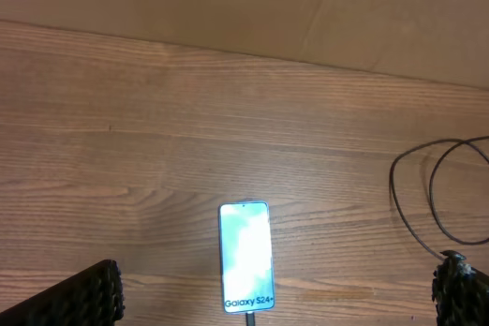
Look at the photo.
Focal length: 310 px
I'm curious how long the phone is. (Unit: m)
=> About 0.159 metres
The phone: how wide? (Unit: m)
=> About 0.076 metres
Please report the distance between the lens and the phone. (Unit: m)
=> About 0.466 metres
